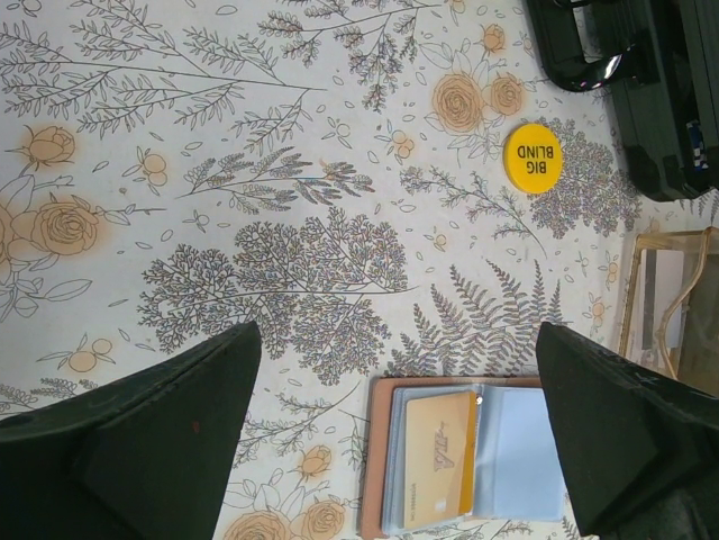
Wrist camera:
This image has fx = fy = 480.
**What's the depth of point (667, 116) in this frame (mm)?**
321

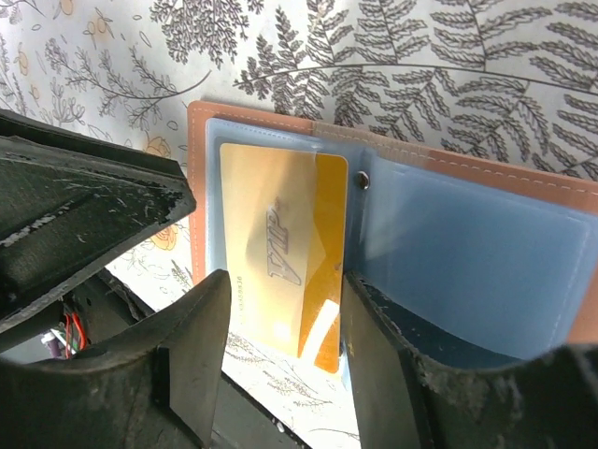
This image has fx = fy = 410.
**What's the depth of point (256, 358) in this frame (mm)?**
202

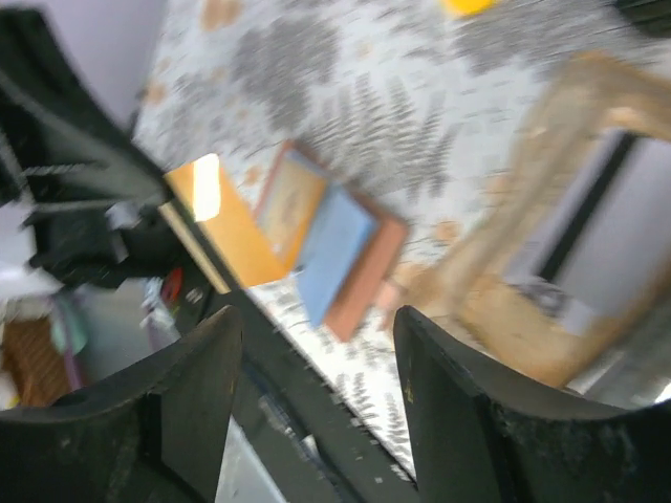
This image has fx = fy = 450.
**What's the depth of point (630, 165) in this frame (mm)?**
231

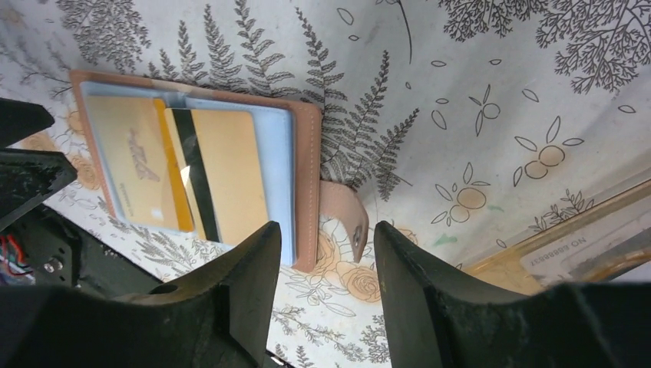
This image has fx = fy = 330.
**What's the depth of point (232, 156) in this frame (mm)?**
174

